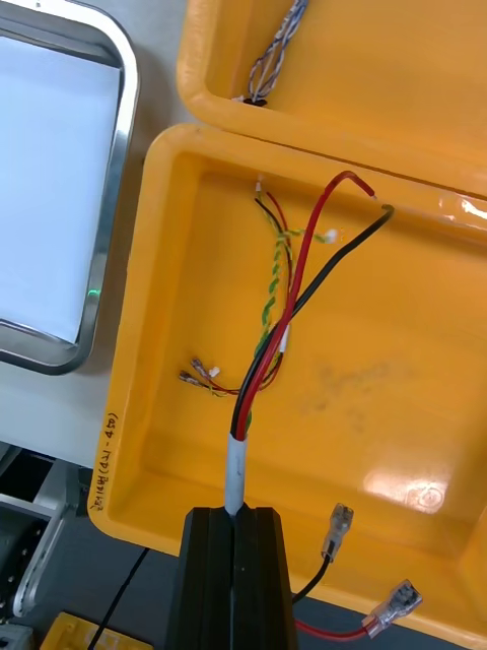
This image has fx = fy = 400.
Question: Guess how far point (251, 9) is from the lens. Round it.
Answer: Roughly 26 cm.

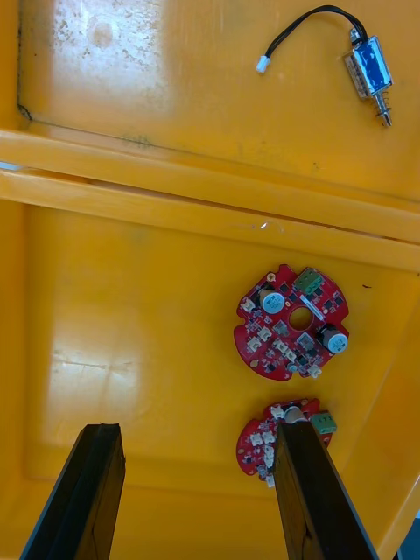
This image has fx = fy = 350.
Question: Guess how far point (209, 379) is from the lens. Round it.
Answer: Roughly 29 cm.

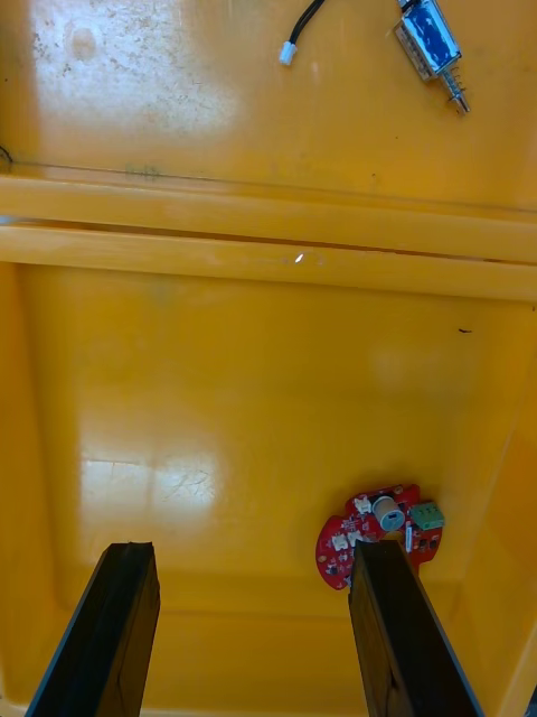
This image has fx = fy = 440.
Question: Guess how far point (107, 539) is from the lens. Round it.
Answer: Roughly 31 cm.

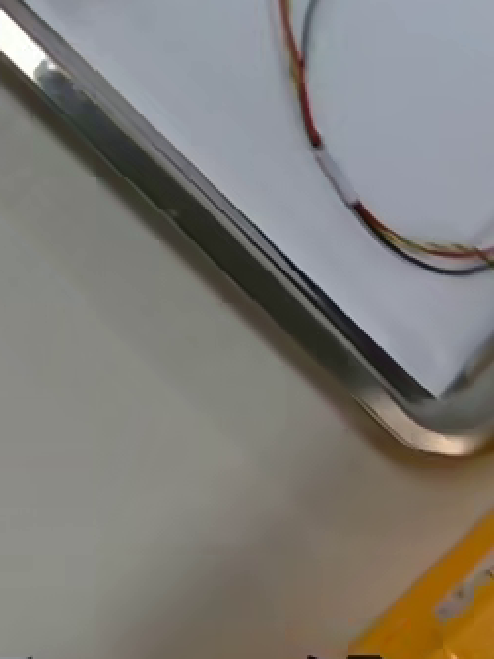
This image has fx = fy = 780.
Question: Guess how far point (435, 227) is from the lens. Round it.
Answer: Roughly 31 cm.

